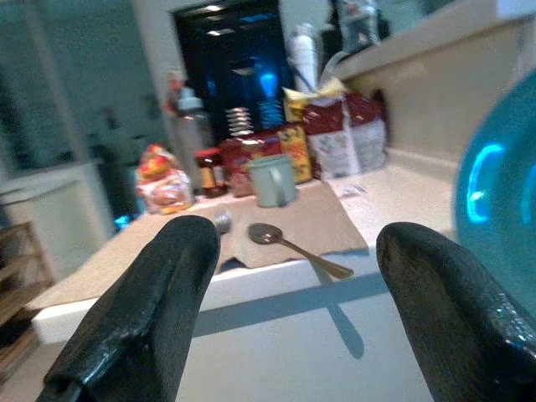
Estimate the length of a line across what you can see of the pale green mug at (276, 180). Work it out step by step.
Real span ≈ 7.5 cm
Edges: (253, 185), (294, 177)
Span in the image = √((294 - 253)² + (185 - 177)²) = 42 px
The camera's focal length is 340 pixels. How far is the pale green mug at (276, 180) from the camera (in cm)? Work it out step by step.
Distance = focal length × real span / span in the image = 340 × 7.5 / 42 = 60.7 cm
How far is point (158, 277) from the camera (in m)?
0.068
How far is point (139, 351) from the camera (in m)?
0.058
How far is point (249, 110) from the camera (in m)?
0.884
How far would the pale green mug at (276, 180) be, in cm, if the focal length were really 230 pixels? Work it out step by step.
Distance = focal length × real span / span in the image = 230 × 7.5 / 42 = 41.1 cm
